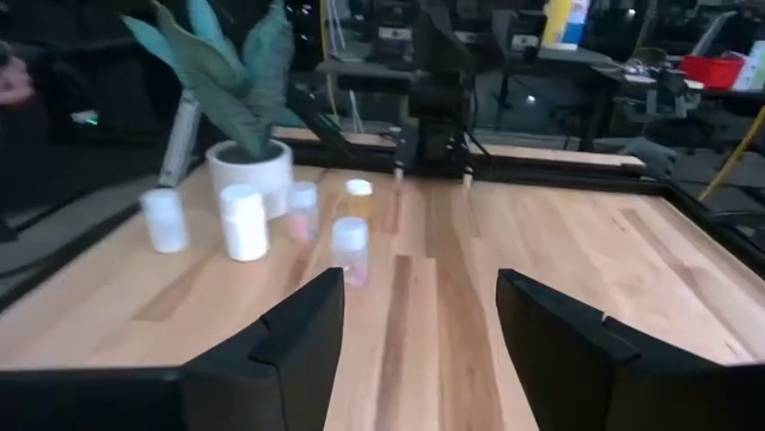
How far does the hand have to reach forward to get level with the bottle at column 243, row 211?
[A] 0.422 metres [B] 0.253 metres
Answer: [B] 0.253 metres
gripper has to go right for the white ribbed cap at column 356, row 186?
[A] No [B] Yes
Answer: [A] No
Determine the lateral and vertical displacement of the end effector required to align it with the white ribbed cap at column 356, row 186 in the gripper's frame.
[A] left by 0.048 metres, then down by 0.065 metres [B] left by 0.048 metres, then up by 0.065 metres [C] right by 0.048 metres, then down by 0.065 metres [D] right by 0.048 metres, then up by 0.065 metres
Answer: [A] left by 0.048 metres, then down by 0.065 metres
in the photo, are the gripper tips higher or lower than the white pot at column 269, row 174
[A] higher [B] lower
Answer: [B] lower
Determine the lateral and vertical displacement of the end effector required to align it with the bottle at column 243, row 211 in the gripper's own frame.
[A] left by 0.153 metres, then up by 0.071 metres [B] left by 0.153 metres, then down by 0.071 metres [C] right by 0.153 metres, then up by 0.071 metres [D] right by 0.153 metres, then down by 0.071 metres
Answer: [B] left by 0.153 metres, then down by 0.071 metres
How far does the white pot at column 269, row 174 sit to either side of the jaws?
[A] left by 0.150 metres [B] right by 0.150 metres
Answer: [A] left by 0.150 metres
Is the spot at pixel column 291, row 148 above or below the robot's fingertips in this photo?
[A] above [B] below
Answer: [A] above
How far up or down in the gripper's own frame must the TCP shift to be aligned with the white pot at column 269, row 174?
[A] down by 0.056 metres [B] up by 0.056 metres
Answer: [A] down by 0.056 metres
